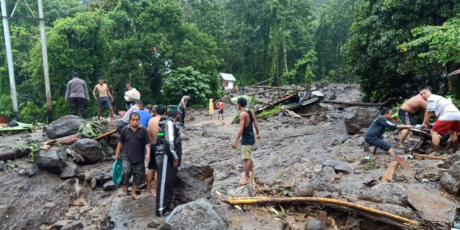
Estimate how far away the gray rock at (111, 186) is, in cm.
729.3
